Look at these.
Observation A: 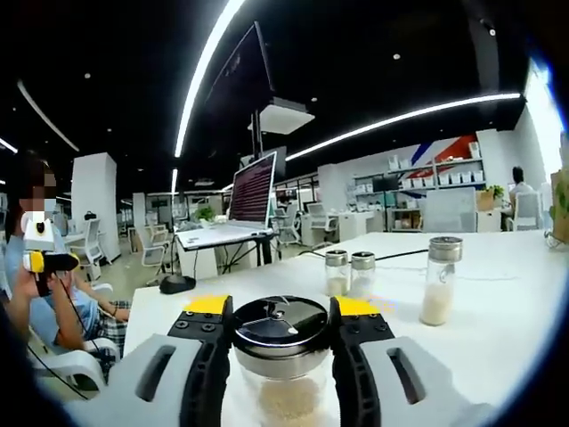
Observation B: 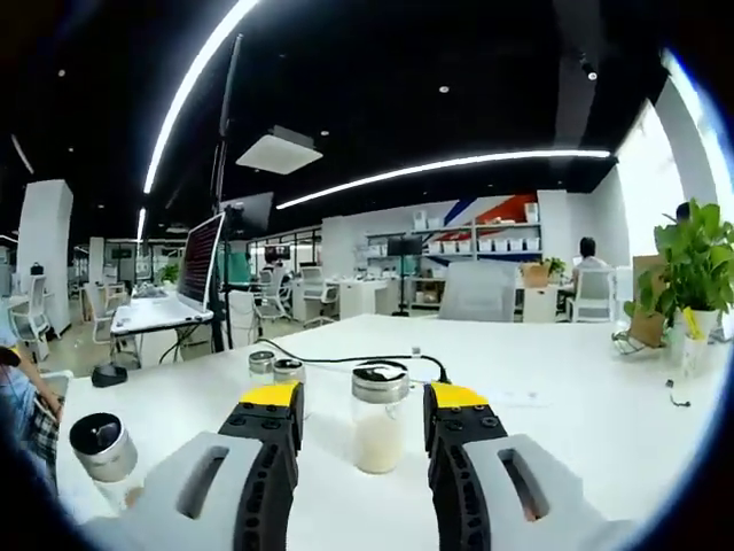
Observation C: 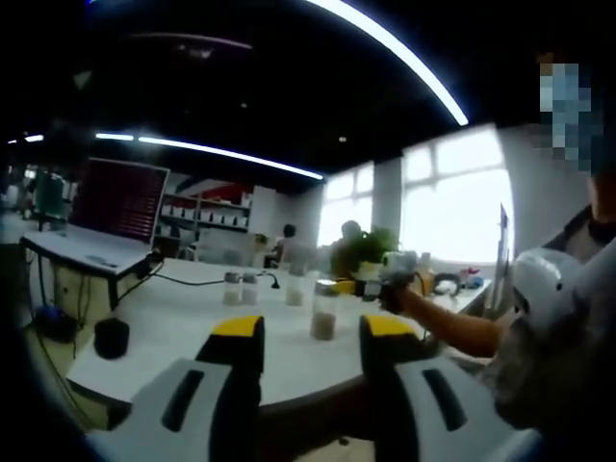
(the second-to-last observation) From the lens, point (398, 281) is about 14 feet away.
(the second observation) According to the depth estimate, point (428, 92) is 7 feet from the camera.
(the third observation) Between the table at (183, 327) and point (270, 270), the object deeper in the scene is point (270, 270).
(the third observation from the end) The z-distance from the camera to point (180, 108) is 8 feet.
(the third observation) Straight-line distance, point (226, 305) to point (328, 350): 1 foot.
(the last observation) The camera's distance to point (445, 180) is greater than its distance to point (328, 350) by 6 feet.
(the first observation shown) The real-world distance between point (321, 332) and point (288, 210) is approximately 9 feet.
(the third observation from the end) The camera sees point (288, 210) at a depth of 10 feet.
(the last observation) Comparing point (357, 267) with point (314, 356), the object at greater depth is point (357, 267).
